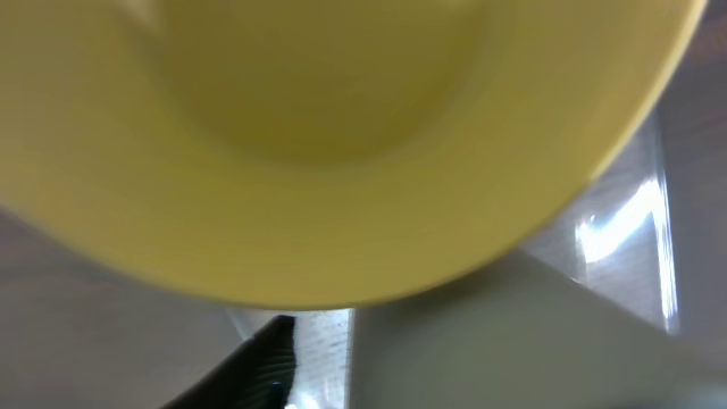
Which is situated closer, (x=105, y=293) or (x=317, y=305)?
(x=317, y=305)

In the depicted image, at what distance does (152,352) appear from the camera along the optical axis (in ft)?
0.452

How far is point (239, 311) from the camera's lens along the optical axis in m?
0.135

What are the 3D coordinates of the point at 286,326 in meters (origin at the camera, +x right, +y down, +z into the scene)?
(-0.019, 0.029, 0.087)

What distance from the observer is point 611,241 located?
0.139 m

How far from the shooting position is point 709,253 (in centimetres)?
14.5

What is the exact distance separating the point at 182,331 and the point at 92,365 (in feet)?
0.122

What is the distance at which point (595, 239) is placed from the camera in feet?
0.453

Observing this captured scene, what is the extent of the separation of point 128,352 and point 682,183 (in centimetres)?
21.5

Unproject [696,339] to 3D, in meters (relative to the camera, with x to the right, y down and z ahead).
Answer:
(0.142, 0.058, 0.157)

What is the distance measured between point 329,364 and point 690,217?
0.149 m

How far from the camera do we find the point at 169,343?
0.450 ft

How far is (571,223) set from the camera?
135 millimetres

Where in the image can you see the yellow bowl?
[340, 135]

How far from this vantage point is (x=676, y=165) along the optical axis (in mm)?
132

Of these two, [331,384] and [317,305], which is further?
[331,384]

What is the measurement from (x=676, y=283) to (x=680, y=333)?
26mm
